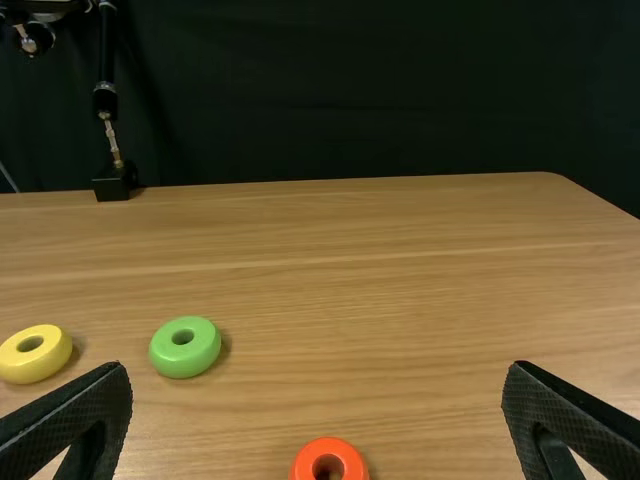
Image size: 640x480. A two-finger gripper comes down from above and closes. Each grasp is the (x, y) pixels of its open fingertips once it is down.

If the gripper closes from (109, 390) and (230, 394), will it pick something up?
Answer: No

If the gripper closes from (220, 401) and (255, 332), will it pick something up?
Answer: No

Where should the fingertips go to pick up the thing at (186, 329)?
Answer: [[136, 369], [234, 338]]

